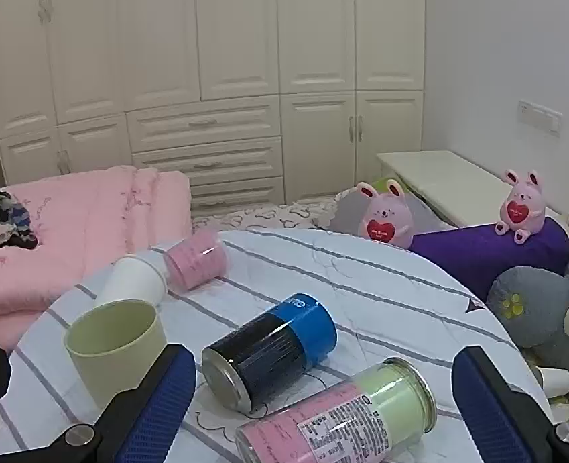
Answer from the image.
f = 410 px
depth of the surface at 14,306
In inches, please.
33.1 in.

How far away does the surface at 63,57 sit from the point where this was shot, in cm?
174.5 cm.

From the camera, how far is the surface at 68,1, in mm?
1626 mm.

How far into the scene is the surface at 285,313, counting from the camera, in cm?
35.6 cm.

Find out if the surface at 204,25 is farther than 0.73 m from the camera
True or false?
True.

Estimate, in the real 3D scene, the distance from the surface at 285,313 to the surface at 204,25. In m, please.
1.849 m.

